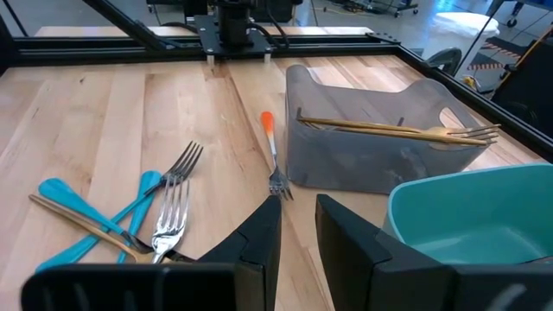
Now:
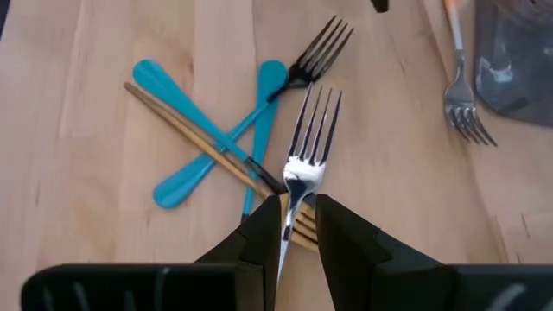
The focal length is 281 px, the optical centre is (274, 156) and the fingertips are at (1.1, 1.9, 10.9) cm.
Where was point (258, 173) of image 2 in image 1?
[132, 241]
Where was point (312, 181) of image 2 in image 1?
[172, 242]
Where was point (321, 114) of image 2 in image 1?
[182, 199]
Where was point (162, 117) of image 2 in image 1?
[58, 214]
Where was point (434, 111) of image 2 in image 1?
[262, 190]
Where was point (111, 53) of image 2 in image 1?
[23, 176]
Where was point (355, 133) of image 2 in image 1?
[209, 210]
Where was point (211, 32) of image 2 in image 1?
[109, 158]
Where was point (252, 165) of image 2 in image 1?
[128, 237]
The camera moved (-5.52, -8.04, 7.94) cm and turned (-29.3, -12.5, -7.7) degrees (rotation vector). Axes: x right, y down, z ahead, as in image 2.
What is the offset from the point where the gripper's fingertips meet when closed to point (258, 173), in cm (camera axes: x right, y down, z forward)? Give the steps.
Match in image 1: (132, 241)
Lens distortion: small
Corrected for the turn = (132, 241) rotated by (29.3, 12.5, 7.7) degrees = (204, 78)
Parallax in y = 78 - 173 = -95 px
Pixels from centre = 78 - 156 = -78 px
Depth = (focal length * move down - pixels from centre * move ahead) / parallax = (281 * (-8.04) - (-78) * 7.94) / (-95) = (-2259.24 - (-619.32)) / (-95) = -1639.92 / (-95) = 17.3 cm
Right of the camera = (x - centre x) * depth / focal length = (258 - 274) * 17.3 / 281 = -1.0 cm
Down from the camera = (y - centre y) * depth / focal length = (173 - 156) * 17.3 / 281 = 1.0 cm
From the fingertips = (right, down, depth) - fingertips = (-1.0, 1.0, 17.3) - (1.1, 1.9, 10.9) = (-2.1, -0.9, 6.4) cm
Between the fingers? no
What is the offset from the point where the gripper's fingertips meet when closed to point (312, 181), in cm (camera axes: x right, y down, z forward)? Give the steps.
Match in image 1: (172, 242)
Lens distortion: small
Corrected for the turn = (172, 242) rotated by (29.3, 12.5, 7.7) degrees = (239, 84)
Parallax in y = 84 - 181 = -97 px
Pixels from centre = 84 - 156 = -72 px
Depth = (focal length * move down - pixels from centre * move ahead) / parallax = (281 * (-8.04) - (-72) * 7.94) / (-97) = (-2259.24 - (-571.68)) / (-97) = -1687.56 / (-97) = 17.4 cm
Right of the camera = (x - centre x) * depth / focal length = (312 - 274) * 17.4 / 281 = 2.4 cm
Down from the camera = (y - centre y) * depth / focal length = (181 - 156) * 17.4 / 281 = 1.5 cm
From the fingertips = (right, down, depth) - fingertips = (2.4, 1.5, 17.4) - (1.1, 1.9, 10.9) = (1.3, -0.4, 6.5) cm
Between the fingers? no
